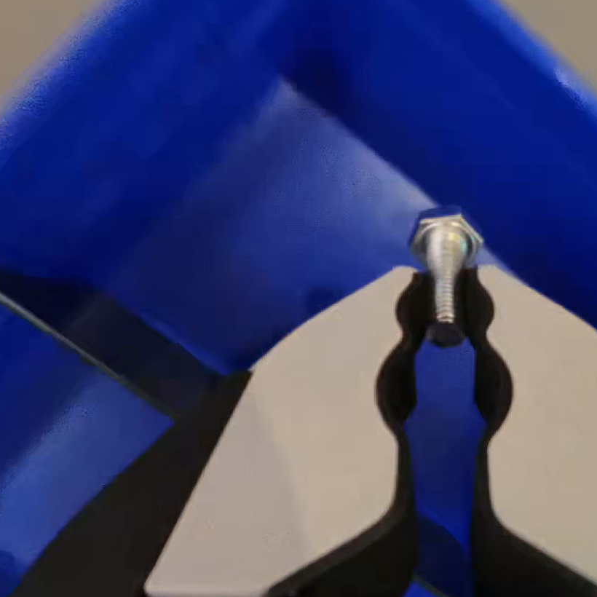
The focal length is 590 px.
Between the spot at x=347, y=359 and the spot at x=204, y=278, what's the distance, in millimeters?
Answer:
167 millimeters.
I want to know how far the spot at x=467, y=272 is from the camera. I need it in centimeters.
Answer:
13.0 centimeters.
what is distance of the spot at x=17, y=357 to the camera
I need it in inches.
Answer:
9.8 inches.
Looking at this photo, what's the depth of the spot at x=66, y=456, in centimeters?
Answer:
26.2 centimeters.
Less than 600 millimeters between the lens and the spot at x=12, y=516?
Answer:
Yes.
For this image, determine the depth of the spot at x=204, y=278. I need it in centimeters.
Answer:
25.8 centimeters.
